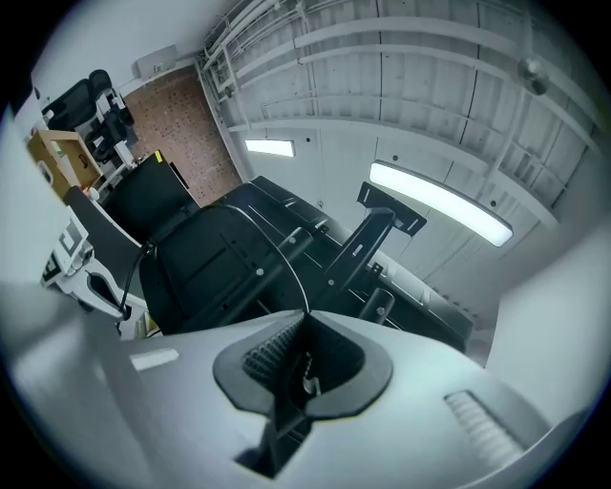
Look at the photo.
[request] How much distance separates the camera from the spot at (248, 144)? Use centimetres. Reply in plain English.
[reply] The spot at (248, 144) has a depth from the camera of 203.0 centimetres.
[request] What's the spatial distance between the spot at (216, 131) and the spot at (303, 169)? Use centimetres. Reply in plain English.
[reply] From the spot at (216, 131) to the spot at (303, 169) it is 230.4 centimetres.
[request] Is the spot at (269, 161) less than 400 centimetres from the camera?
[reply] Yes.
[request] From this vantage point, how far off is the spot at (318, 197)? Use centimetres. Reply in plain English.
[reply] Looking through the camera, the spot at (318, 197) is about 237.8 centimetres away.
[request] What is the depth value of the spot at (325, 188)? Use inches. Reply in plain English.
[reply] The estimated depth of the spot at (325, 188) from the camera is 84.0 inches.
